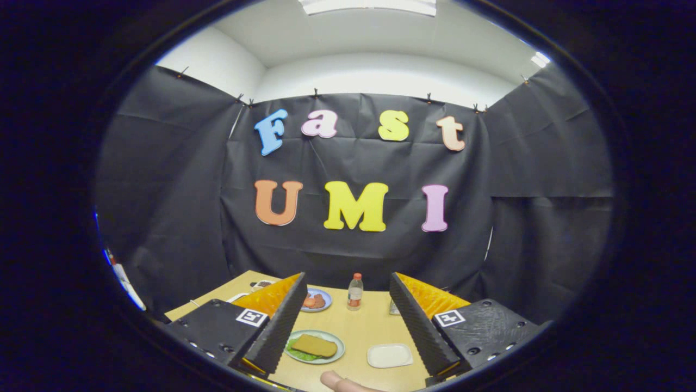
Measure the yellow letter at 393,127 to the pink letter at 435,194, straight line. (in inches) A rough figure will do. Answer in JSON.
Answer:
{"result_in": 21}
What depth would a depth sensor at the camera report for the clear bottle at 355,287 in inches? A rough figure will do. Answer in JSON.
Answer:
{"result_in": 24}
